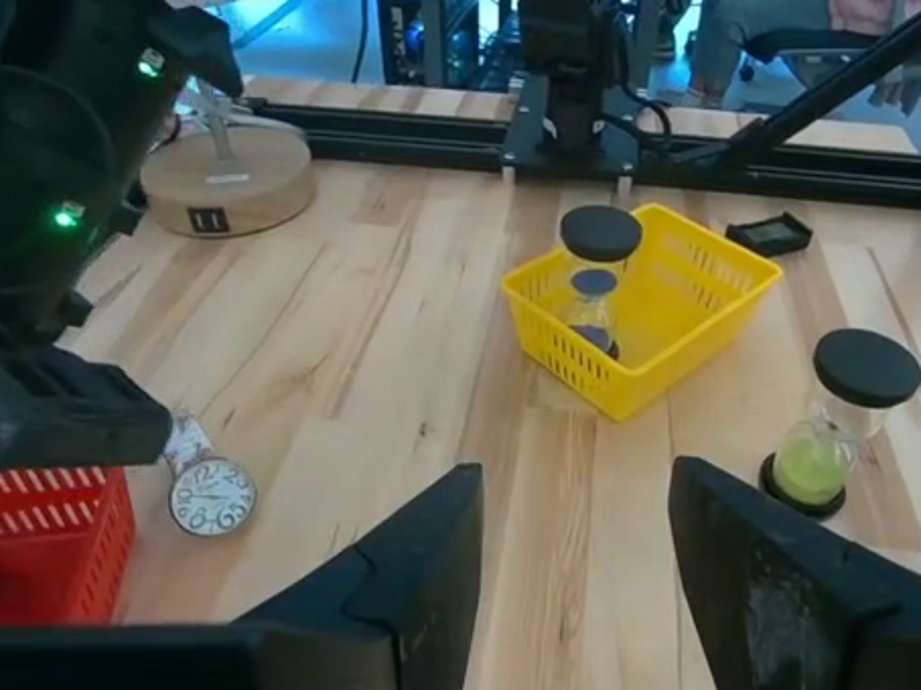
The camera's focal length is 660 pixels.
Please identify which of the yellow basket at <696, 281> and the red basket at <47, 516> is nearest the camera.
the red basket
